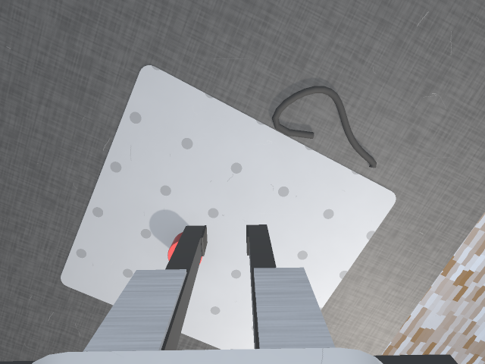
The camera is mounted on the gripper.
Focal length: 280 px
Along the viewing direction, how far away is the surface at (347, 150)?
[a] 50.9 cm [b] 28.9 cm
b
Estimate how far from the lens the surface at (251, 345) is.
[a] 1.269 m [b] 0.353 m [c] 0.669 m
b
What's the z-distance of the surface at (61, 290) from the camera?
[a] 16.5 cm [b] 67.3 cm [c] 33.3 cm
c
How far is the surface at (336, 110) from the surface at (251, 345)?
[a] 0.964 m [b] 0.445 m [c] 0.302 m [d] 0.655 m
c
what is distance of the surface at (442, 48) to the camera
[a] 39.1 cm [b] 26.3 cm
b
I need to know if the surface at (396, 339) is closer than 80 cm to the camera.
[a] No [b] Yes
a
